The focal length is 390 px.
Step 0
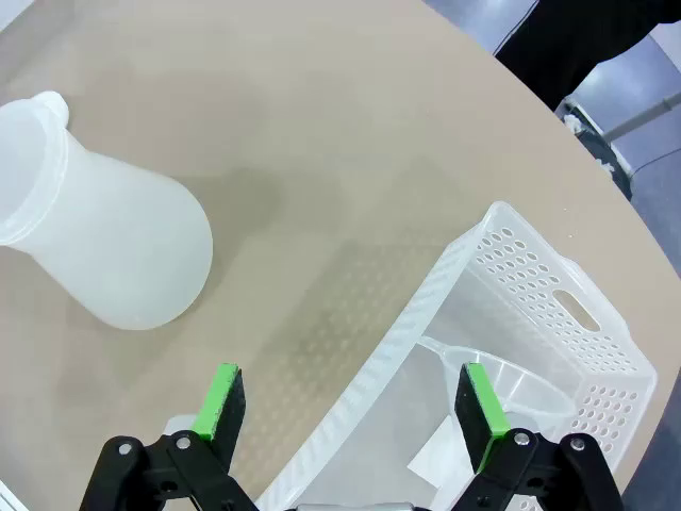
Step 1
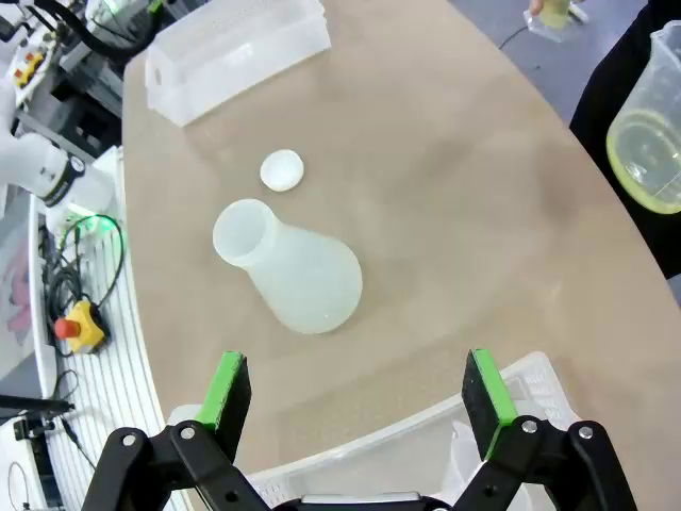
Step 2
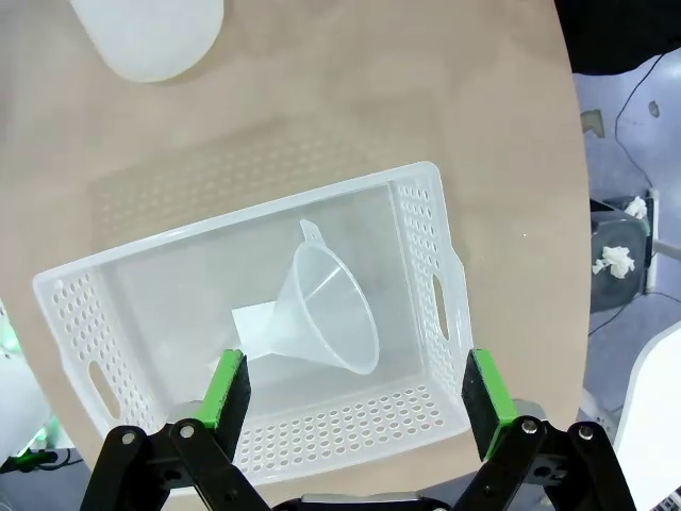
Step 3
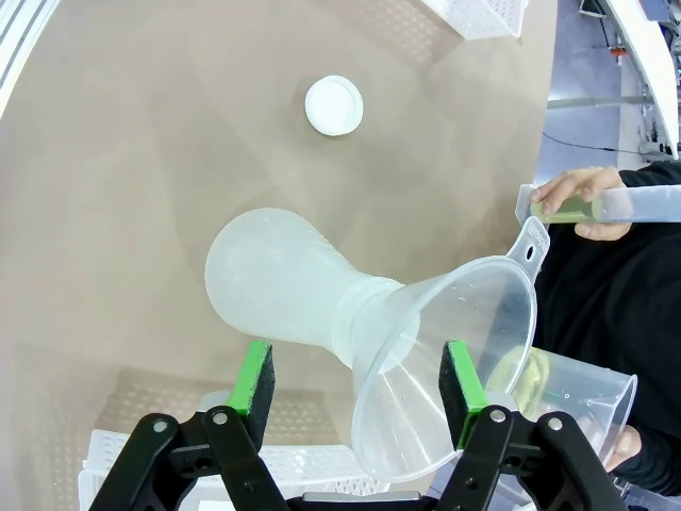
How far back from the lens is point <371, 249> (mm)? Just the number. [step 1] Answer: 411
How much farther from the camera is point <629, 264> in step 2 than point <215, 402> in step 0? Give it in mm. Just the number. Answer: 778
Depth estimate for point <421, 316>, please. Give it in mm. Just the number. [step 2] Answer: 333
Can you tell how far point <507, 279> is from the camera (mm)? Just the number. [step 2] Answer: 342
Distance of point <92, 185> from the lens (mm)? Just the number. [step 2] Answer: 272
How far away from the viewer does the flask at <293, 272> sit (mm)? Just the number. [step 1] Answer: 291
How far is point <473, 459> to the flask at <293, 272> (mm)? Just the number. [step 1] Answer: 245
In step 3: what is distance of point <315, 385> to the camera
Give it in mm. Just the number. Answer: 364
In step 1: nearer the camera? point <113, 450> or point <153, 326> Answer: point <113, 450>
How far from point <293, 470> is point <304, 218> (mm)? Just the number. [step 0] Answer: 170
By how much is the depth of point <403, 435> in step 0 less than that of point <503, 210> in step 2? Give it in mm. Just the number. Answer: 61
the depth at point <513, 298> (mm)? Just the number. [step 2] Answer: 348
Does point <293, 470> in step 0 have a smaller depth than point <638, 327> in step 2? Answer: yes
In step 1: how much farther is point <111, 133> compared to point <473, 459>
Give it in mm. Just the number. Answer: 1513
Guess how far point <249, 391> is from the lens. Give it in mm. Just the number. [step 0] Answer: 248
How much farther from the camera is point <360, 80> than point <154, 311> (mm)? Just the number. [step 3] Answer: 65
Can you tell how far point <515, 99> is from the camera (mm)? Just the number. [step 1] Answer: 420
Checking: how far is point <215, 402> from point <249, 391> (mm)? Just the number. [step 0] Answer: 143
